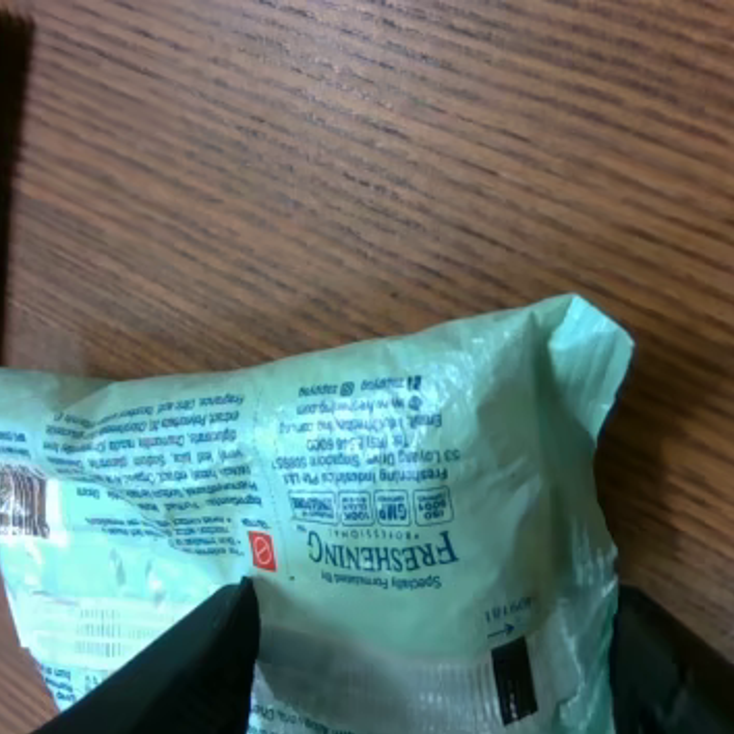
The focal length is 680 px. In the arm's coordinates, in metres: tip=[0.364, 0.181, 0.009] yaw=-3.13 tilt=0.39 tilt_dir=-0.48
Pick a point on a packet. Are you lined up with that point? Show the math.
Packet: pixel (359, 473)
Where the gripper would land: (431, 618)
Offset right in the image: about -0.005 m
Offset up in the image: about 0.025 m
Image right, in the arm's axes = (cos(yaw), sin(yaw)) = (cos(-3.13), sin(-3.13)) = (-1.000, -0.012)
Image up, in the arm's axes = (-sin(yaw), cos(yaw)) = (0.012, -1.000)
Move = offset right * image right + offset up * image up = -0.005 * (-1.000, -0.012) + 0.025 * (0.012, -1.000) = (0.005, -0.025) m
Goal = tip + move = (0.364, 0.181) + (0.005, -0.025) = (0.369, 0.156) m
Distance to move = sqrt(0.005^2 + (-0.025)^2) = 0.025 m
Lined up (within 0.02 m)? 0.025 >= 0.02, so no
